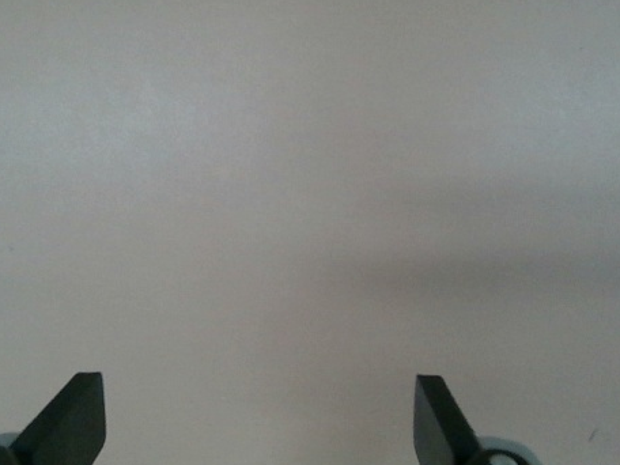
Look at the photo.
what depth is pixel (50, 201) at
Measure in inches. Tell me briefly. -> Depth: 24.2 in.
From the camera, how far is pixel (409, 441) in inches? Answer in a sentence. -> It's about 26.4 in away.
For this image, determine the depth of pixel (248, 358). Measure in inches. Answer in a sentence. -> Pixel (248, 358) sits about 25.5 in away.
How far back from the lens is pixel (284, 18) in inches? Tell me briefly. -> Close to 23.2 in.
